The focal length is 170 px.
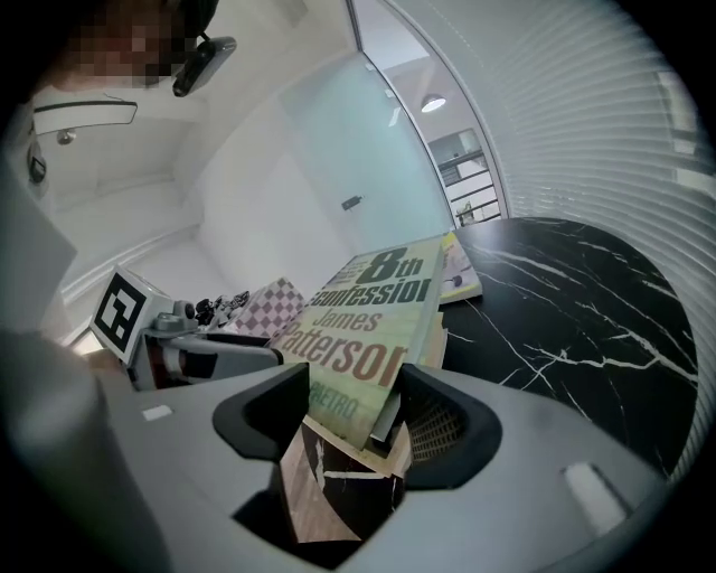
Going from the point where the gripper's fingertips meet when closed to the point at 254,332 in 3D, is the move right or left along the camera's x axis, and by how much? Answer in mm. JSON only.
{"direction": "left", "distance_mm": 950}

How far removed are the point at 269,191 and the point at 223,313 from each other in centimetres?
149.0

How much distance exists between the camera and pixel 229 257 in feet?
7.27

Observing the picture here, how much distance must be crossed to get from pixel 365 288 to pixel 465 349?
0.18m

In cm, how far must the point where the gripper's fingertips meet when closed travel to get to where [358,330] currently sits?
2.4

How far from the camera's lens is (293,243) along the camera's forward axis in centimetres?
194.1

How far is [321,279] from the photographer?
2129 mm

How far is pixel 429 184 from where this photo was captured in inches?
56.41

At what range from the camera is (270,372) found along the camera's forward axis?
0.07m

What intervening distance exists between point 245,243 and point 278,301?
1.06m

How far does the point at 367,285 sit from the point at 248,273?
271.9cm

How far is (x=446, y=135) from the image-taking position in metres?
1.61

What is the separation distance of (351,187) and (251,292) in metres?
2.20

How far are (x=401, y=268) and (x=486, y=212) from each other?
2477mm

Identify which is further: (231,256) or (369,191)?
(231,256)

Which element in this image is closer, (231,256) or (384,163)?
(384,163)

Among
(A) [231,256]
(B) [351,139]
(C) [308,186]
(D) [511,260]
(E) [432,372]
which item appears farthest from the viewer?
(A) [231,256]

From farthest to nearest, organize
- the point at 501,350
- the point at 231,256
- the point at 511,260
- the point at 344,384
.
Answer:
1. the point at 231,256
2. the point at 511,260
3. the point at 501,350
4. the point at 344,384

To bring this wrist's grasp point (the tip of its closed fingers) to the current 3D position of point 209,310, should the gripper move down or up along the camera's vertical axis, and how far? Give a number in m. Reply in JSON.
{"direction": "down", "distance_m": 0.263}

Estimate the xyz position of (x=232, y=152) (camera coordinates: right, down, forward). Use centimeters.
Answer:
(-152.1, -159.1, 145.2)

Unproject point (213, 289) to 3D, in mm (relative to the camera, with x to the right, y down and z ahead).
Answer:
(-2495, 86, 2398)

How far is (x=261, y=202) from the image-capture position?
1.73 m

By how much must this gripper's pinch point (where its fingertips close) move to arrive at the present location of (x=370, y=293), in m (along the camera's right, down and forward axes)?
(0.017, -0.045, 0.030)

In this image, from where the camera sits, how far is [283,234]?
74.79 inches

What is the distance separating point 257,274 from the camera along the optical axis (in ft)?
7.47

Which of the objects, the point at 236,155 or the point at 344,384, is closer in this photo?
the point at 344,384

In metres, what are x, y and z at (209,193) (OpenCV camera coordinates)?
(-2.057, -1.268, 1.732)
